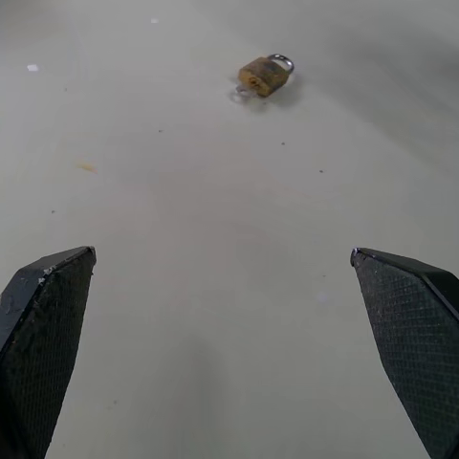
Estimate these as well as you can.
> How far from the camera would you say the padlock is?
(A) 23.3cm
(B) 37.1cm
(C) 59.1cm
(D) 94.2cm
A
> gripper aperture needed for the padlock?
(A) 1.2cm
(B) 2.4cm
B
